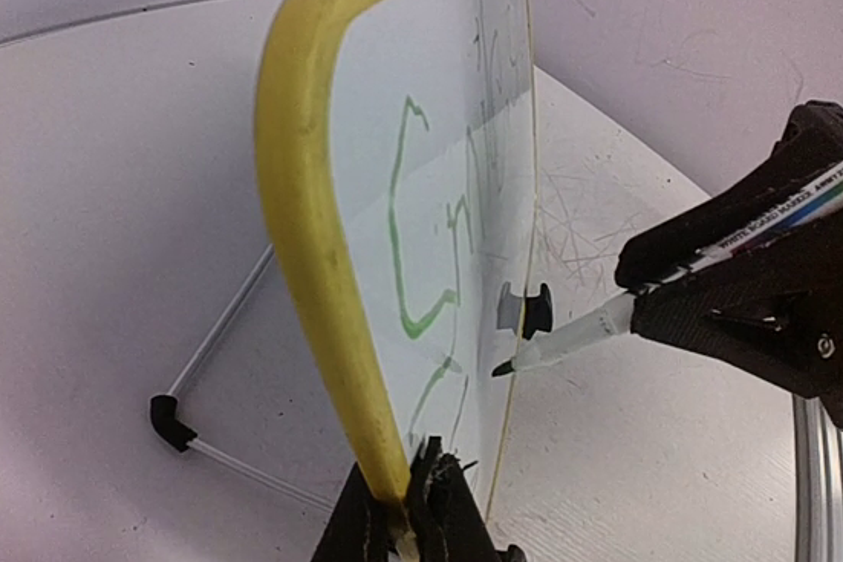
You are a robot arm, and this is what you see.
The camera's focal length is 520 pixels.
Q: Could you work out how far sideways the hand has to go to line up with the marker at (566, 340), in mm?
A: About 40 mm right, I think.
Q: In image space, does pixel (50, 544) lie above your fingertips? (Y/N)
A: N.
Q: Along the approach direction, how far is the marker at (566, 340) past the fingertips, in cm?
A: Looks like 3.9 cm.
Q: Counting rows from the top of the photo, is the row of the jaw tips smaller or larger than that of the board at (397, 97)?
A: The row number is larger for the jaw tips.
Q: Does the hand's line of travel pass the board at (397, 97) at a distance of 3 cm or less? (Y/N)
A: N
